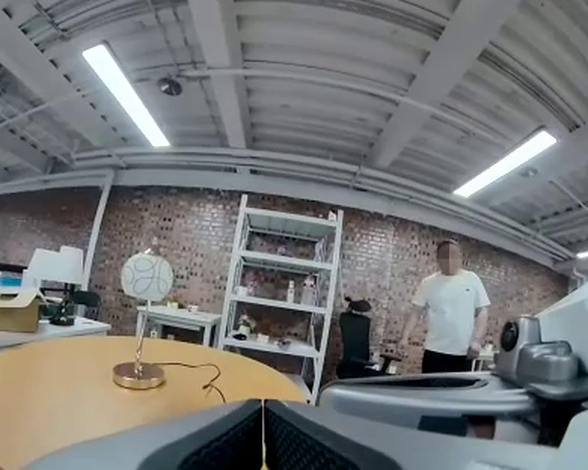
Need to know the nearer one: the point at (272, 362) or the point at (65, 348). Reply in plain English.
Depth-wise, of the point at (272, 362) and the point at (65, 348), the nearer is the point at (65, 348).
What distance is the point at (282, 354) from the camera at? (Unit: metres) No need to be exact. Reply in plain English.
The camera sees the point at (282, 354) at a depth of 2.4 metres.
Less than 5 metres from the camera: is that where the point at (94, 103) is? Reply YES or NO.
YES
